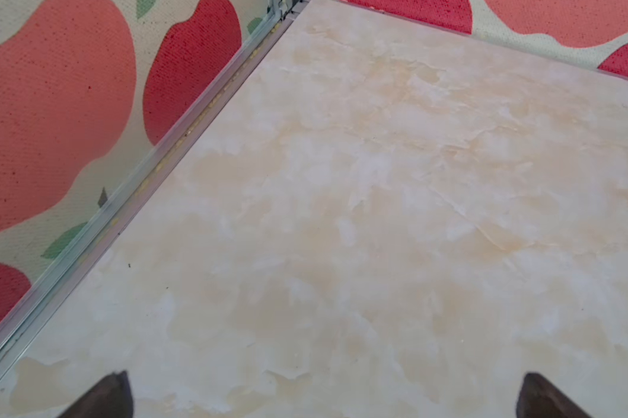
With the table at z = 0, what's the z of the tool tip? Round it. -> The tips are 0.16 m up.
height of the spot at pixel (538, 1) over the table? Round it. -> It's 0.04 m up.
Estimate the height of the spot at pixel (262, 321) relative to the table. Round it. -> Its height is 0.00 m.
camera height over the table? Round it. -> The camera is at 0.27 m.
